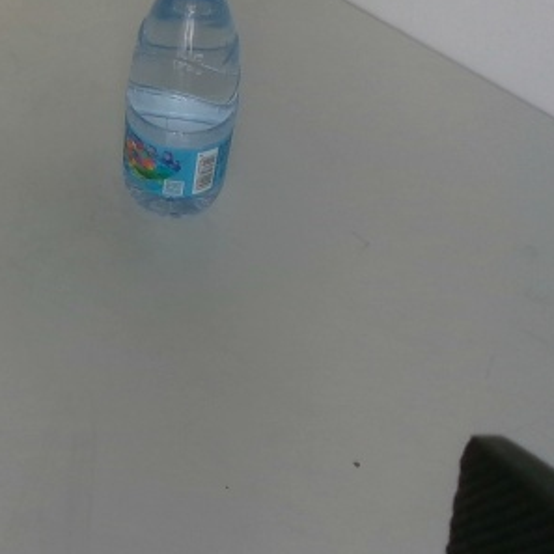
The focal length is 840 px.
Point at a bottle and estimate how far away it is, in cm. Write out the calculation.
Position in the image: (185, 71)
Edges: (130, 73), (238, 79)
Size in pixels = sqrt((238 - 130)^2 + (79 - 73)^2) = 108 px
True size: about 5.9 cm
Distance from the camera = focal length * true size / size in pixels = 840 * 5.9 / 108 = 45.9 cm
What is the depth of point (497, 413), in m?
0.451
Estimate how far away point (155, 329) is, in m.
0.475
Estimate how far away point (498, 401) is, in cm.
45.6
